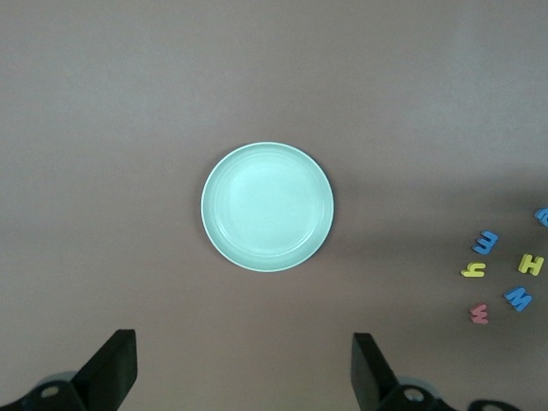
Looking at pixel (116, 357) and pixel (487, 157), the camera sits closer to pixel (116, 357).
The distance between the lens and pixel (312, 291) is 0.604 m.
Along the camera's viewing axis, pixel (516, 12) is 0.532 m out.
In camera coordinates, pixel (534, 116) has a depth of 0.559 m.
Measured in 3D, the distance from pixel (372, 23) to pixel (516, 12) is 0.206 m.
